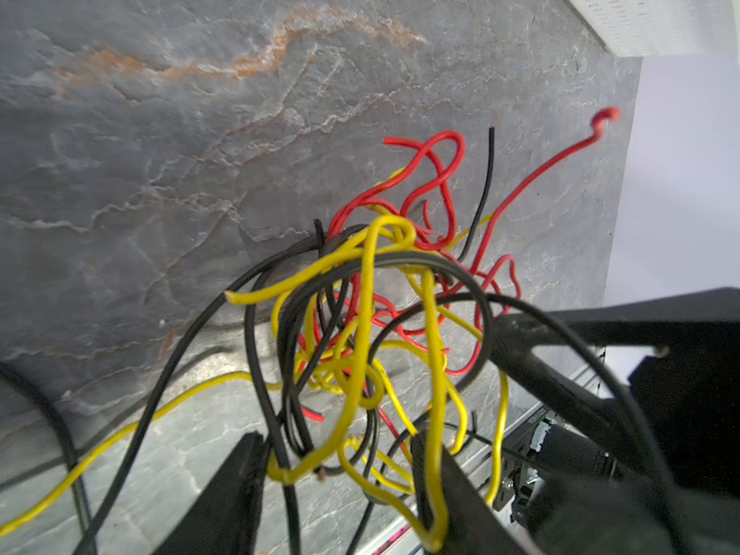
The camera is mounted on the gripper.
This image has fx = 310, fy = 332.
Is the white slotted basket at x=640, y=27 within a radius of 10 inches around the gripper fingertips?
no

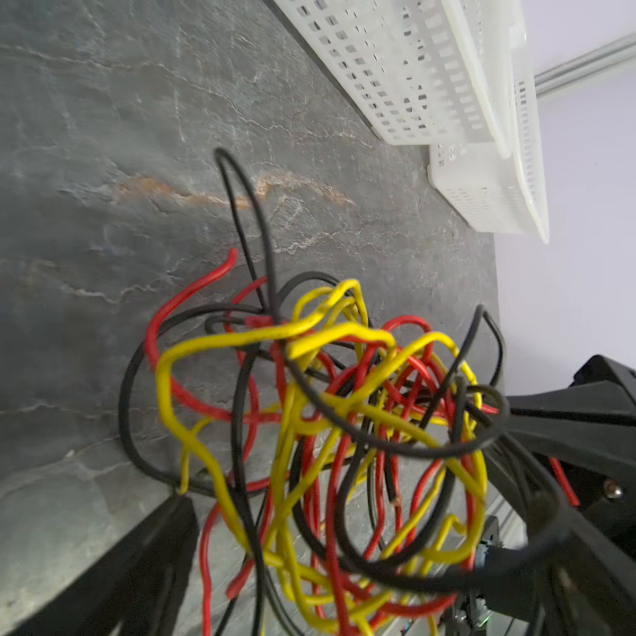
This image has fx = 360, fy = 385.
Is the white slotted basket at x=410, y=56 within a radius of 4 inches around the gripper fingertips?
no

